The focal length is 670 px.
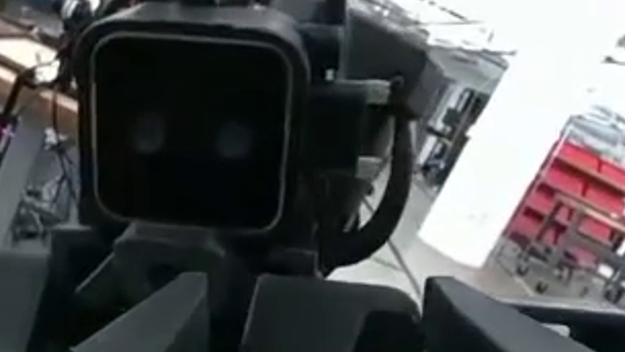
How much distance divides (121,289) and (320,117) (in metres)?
0.059

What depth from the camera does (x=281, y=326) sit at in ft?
0.394

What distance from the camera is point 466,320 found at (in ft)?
0.303

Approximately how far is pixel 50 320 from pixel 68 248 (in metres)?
0.017

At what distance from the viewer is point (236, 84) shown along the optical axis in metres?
0.140

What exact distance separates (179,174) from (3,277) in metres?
0.044

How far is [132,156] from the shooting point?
0.143m

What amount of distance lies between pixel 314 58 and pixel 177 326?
0.087 m

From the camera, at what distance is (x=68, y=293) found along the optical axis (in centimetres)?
14.2

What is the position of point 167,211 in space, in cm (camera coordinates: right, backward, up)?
(-3.3, -14.5, -0.8)

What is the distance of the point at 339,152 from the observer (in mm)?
159

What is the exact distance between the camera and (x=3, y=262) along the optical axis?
5.52 inches

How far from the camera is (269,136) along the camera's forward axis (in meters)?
0.143

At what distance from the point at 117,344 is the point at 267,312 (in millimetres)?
47

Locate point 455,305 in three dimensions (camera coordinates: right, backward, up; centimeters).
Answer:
(2.0, -9.7, -1.9)

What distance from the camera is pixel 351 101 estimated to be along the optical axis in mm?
160

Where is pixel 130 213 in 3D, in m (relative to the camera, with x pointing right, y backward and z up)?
(-0.041, -0.145, -0.008)
